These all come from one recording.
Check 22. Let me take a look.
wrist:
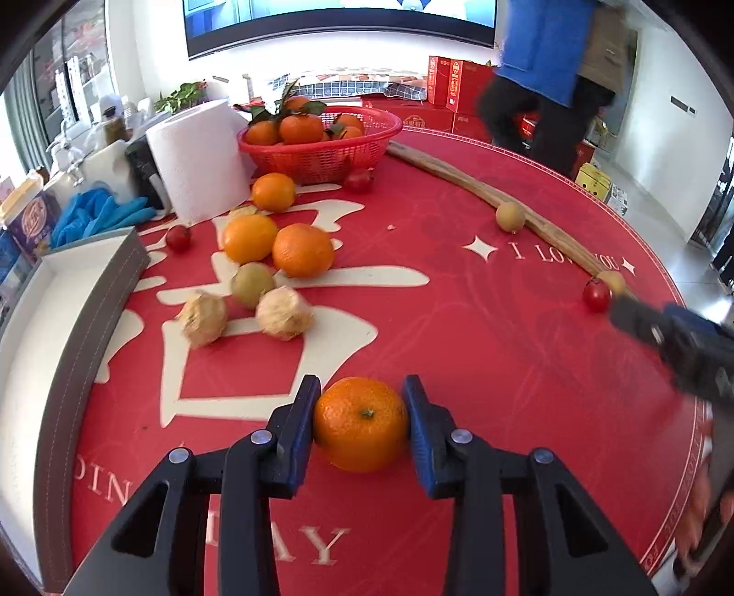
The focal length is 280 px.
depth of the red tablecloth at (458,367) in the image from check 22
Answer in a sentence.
From the lens, the red tablecloth at (458,367) in the image from check 22 is about 13.6 cm away.
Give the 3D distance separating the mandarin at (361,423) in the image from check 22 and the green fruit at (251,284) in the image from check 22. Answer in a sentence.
The Euclidean distance from the mandarin at (361,423) in the image from check 22 to the green fruit at (251,284) in the image from check 22 measures 9.3 cm.
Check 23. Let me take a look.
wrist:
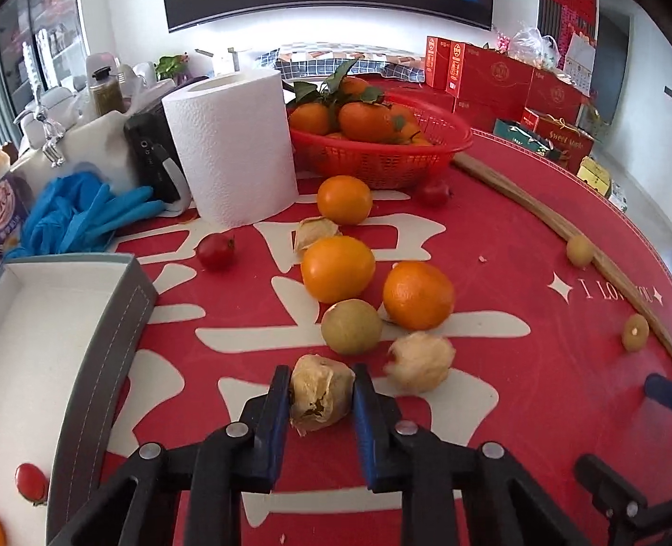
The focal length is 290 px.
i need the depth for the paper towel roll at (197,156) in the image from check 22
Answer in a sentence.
The photo places the paper towel roll at (197,156) in the image from check 22 at a depth of 17.4 cm.
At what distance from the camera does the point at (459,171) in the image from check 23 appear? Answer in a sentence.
Along the camera's viewing axis, the point at (459,171) in the image from check 23 is 26.1 cm out.
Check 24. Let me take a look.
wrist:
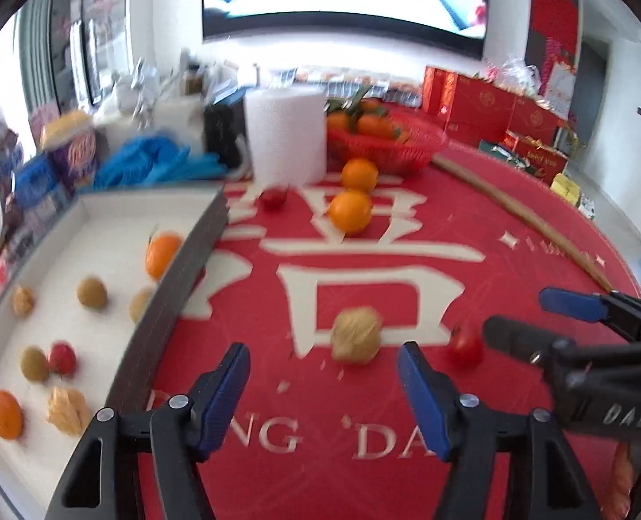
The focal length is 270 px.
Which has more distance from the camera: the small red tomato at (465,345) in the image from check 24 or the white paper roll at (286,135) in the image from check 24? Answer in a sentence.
Of the white paper roll at (286,135) in the image from check 24 and the small red tomato at (465,345) in the image from check 24, the more remote from the camera is the white paper roll.
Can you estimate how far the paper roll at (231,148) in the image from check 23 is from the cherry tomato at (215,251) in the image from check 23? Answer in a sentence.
The real-world distance between the cherry tomato at (215,251) in the image from check 23 and the paper roll at (231,148) in the image from check 23 is approximately 6.4 cm.
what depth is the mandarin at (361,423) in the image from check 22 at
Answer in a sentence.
The mandarin at (361,423) in the image from check 22 is at a depth of 9.0 cm.
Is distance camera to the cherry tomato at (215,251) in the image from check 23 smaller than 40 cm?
yes
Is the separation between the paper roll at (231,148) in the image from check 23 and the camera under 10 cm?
no
